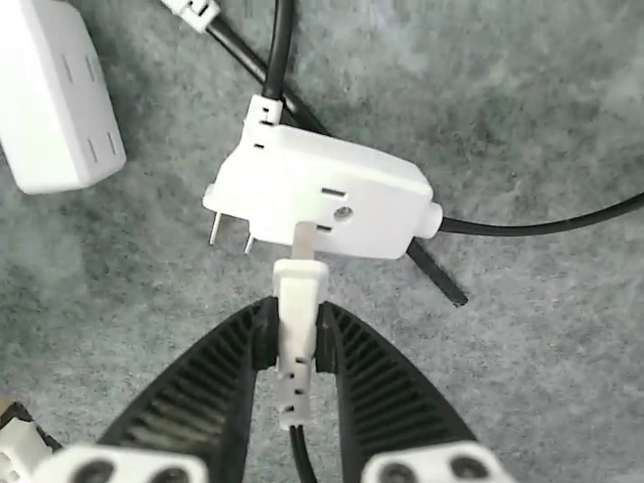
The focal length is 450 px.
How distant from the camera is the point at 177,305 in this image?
0.176 meters

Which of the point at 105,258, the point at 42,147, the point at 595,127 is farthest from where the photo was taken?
the point at 105,258

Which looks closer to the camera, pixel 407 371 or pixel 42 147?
pixel 407 371

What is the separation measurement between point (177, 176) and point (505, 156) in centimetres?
10.9

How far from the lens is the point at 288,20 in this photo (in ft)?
0.430

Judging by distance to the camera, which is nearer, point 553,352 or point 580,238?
point 580,238

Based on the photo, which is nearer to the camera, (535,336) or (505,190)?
(505,190)

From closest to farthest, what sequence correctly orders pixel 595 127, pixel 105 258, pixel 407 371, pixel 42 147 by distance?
pixel 407 371 < pixel 42 147 < pixel 595 127 < pixel 105 258

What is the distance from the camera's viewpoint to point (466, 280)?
0.554 feet

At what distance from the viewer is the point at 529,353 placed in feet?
0.598

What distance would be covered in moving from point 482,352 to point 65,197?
16.6 centimetres

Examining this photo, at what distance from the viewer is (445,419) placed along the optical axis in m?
0.087

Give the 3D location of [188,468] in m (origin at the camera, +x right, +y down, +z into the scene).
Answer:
(-0.022, 0.036, 0.071)

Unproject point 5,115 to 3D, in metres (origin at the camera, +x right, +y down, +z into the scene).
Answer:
(-0.085, -0.033, 0.118)

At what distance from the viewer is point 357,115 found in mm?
144

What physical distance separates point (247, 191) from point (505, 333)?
11.5 cm

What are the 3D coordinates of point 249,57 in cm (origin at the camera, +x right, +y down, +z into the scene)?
(-2.5, -5.5, 13.6)

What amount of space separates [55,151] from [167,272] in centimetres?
6.0

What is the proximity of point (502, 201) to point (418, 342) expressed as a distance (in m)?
0.064

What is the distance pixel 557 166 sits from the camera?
0.150 metres

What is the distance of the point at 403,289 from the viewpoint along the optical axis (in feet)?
0.561

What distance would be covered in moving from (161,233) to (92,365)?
0.071 metres

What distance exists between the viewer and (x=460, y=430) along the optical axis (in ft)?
0.276
